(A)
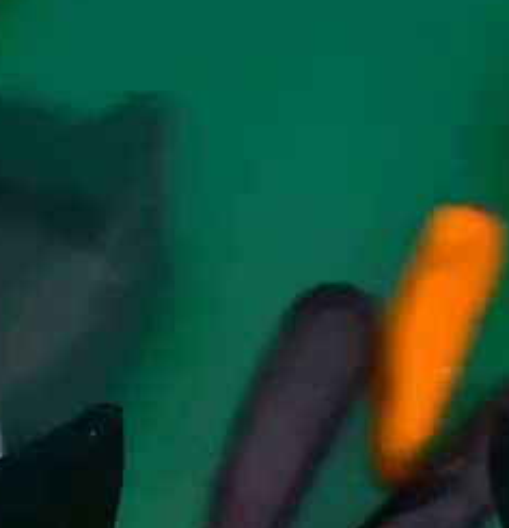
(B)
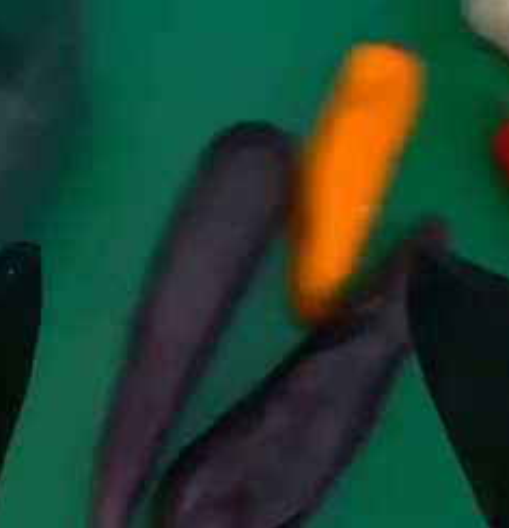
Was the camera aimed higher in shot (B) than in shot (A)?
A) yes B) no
B
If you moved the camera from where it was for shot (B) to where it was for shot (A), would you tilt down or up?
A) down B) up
B
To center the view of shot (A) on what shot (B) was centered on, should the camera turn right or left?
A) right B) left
A
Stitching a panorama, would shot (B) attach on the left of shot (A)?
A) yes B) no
B
